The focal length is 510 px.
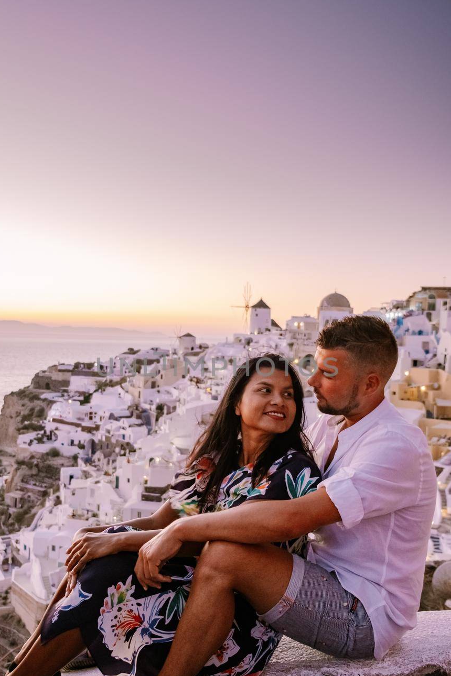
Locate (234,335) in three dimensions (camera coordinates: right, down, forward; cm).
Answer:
(61, -15, 3617)

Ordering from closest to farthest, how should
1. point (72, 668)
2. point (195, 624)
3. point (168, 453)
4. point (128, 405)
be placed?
point (195, 624) → point (72, 668) → point (168, 453) → point (128, 405)

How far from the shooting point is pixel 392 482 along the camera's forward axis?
1.26 meters

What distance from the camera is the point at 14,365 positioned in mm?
66657

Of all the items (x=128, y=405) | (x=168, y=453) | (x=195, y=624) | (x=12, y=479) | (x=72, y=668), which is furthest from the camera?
(x=128, y=405)

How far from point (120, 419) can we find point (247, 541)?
73.1ft

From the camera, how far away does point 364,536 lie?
1335mm

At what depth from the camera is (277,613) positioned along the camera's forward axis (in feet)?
3.99

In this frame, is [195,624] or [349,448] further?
[349,448]

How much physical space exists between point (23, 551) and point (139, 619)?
12407 mm

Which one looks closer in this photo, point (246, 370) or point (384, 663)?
point (384, 663)

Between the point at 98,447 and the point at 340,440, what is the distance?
2118 cm

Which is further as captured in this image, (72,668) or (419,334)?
(419,334)

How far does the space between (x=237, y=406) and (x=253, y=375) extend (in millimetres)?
123

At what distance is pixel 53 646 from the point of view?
3.90ft

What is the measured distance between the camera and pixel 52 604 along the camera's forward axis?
4.23ft

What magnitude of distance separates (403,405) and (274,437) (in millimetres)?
15621

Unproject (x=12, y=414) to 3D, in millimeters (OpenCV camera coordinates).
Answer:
(-14193, 5152, 33337)

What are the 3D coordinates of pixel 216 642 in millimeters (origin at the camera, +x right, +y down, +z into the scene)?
(-21, 706, 1140)

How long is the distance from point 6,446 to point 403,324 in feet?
80.9

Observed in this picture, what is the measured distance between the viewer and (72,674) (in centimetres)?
140

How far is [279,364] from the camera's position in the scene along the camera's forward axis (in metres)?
1.59

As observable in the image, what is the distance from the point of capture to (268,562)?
121 centimetres
